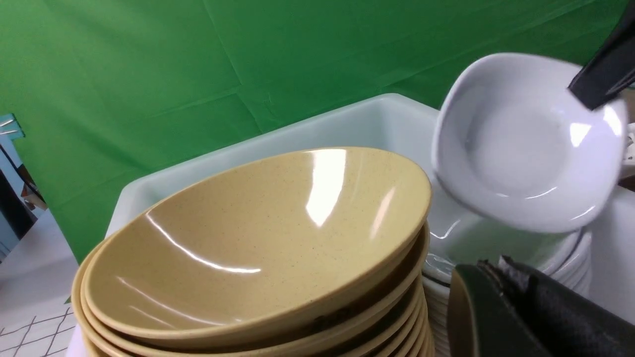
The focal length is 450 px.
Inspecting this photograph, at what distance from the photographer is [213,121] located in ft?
2.02

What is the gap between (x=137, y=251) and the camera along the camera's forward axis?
29.7 centimetres

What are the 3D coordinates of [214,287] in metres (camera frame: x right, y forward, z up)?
(-0.073, 0.313, -0.072)

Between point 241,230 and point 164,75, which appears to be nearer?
point 241,230

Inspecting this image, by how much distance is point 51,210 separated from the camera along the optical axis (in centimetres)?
61.5

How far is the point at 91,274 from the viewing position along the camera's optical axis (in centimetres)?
25.2

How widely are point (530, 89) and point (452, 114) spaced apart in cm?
6.2

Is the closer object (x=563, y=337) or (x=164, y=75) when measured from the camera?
(x=563, y=337)

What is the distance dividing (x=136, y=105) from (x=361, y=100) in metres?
0.31

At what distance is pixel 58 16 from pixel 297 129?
311 mm

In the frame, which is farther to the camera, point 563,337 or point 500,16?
point 500,16

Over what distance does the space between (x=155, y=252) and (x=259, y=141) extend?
0.32 meters

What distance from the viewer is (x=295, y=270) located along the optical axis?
1.065ft

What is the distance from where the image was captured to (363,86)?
2.125 ft

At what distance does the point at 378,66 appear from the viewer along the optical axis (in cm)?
64.1

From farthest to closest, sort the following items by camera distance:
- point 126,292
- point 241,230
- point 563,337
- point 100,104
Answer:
point 100,104 > point 241,230 > point 126,292 > point 563,337

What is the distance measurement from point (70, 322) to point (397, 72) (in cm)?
54.1

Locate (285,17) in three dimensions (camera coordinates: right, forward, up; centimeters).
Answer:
(-4.5, 58.5, 21.7)

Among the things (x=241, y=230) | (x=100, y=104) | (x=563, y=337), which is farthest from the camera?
(x=100, y=104)

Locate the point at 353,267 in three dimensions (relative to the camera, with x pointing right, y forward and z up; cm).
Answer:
(2.3, 30.0, -5.6)

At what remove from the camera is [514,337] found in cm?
8.6

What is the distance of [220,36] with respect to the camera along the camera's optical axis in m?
0.58

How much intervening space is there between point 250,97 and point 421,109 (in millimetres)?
230
